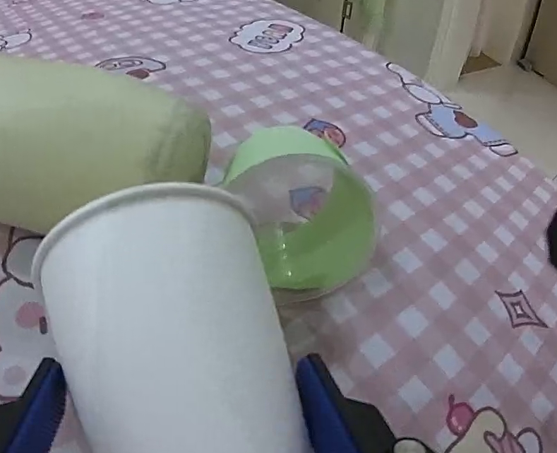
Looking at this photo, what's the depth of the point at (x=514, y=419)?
15.3 cm.

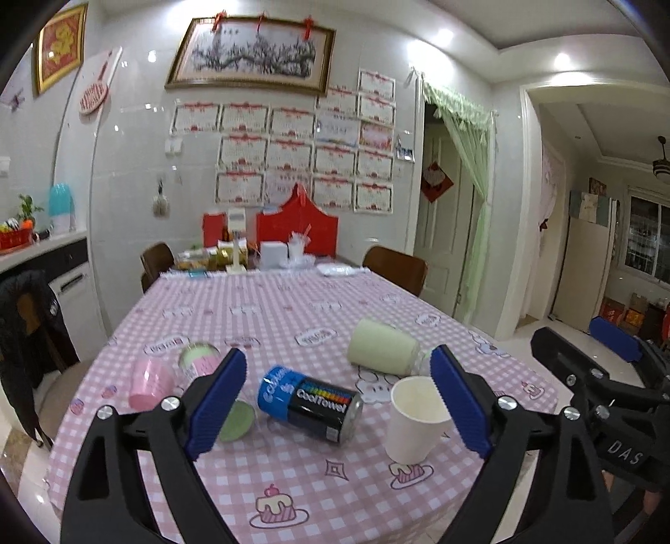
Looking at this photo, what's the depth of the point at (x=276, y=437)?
25.9 cm.

